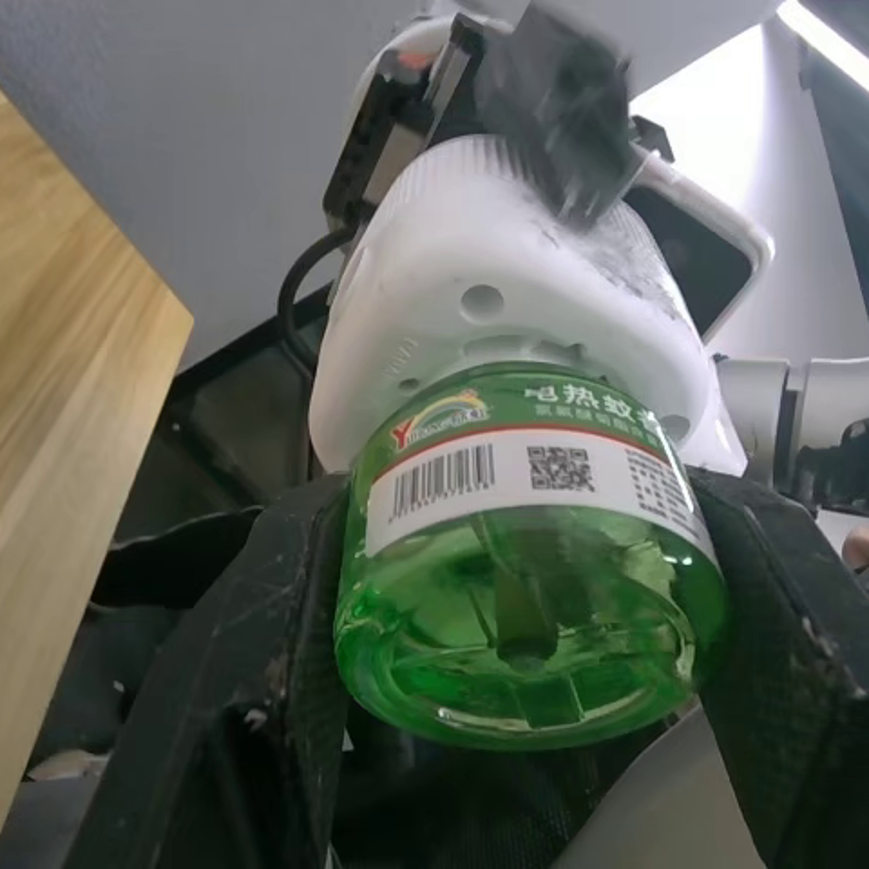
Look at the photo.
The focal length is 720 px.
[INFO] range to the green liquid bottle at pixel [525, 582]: 2.7 inches
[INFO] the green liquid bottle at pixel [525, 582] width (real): 1.5 inches
